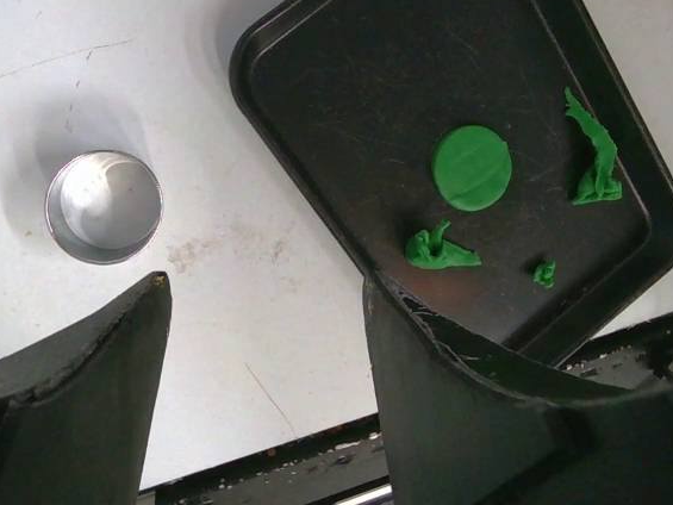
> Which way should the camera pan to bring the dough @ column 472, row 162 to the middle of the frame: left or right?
Right
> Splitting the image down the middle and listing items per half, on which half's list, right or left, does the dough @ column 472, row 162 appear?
Right
